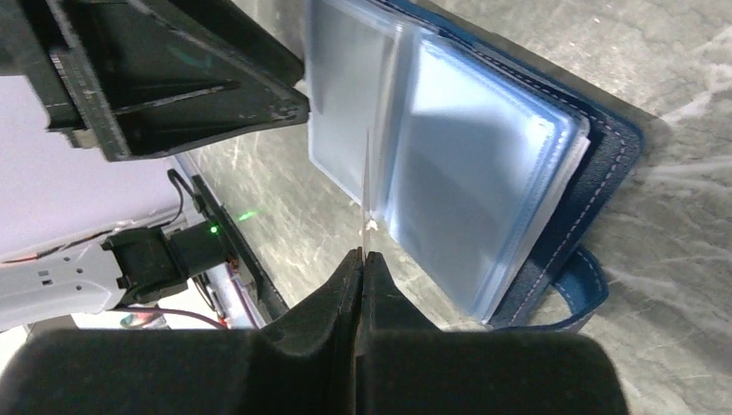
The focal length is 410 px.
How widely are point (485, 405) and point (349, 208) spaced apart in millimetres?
220

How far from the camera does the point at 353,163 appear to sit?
0.649 ft

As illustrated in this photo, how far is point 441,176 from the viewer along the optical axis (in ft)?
0.500

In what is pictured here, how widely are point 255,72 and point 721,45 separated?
0.157 m

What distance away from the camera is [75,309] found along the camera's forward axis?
43.7cm

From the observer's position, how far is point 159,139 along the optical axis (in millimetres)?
185

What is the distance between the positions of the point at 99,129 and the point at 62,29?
39mm

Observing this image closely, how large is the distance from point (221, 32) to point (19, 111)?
56.2 centimetres

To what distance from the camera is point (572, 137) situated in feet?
0.342

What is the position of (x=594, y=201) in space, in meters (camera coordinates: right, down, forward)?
(0.064, -0.002, 0.112)

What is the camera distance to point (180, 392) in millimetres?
31

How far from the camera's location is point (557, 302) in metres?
0.142

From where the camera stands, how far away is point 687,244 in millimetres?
101

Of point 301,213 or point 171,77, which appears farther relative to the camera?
point 301,213

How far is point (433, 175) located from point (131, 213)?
834mm

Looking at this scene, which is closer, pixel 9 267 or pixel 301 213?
pixel 301 213

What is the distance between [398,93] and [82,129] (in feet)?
0.414

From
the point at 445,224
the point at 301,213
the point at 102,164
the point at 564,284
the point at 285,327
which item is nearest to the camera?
the point at 285,327

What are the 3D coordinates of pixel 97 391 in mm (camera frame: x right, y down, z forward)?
(-20, 14, 31)

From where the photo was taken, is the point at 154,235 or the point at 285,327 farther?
the point at 154,235

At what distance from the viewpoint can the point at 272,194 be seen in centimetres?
35.9

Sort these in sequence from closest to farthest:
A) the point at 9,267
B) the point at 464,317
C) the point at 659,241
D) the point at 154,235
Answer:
1. the point at 659,241
2. the point at 464,317
3. the point at 9,267
4. the point at 154,235

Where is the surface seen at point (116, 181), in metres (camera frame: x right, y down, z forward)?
(-0.452, -0.048, 0.760)
